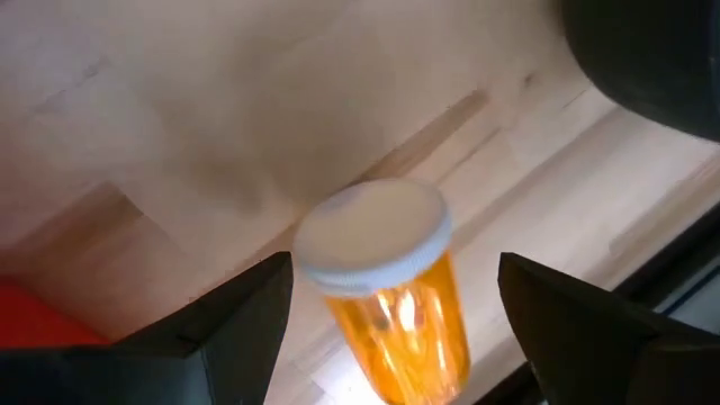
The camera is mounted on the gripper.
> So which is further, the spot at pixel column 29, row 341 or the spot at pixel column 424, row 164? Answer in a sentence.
Measured from the camera, the farther of the spot at pixel column 29, row 341 and the spot at pixel column 424, row 164 is the spot at pixel column 424, row 164.
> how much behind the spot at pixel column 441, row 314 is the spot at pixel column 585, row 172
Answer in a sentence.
How much farther the spot at pixel column 585, row 172 is than the spot at pixel column 441, row 314 from the camera: 54 millimeters.
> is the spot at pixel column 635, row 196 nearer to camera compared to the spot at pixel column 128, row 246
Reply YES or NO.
NO
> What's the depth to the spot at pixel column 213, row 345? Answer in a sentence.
Measured from the camera, the spot at pixel column 213, row 345 is 61 millimeters away.
